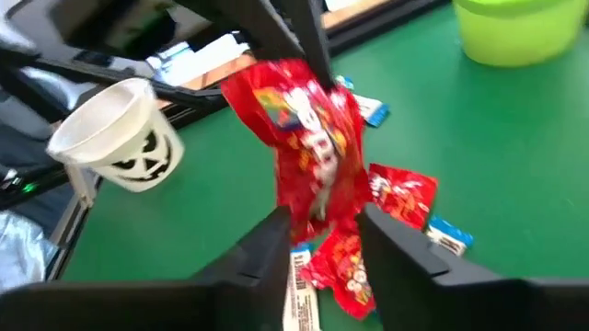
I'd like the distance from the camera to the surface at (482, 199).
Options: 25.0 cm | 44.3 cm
25.0 cm
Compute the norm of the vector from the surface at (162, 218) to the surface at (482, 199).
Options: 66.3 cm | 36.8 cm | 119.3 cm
36.8 cm
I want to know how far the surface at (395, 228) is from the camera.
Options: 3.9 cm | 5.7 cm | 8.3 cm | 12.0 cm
8.3 cm
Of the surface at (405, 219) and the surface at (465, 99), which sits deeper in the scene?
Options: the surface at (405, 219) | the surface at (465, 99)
the surface at (465, 99)
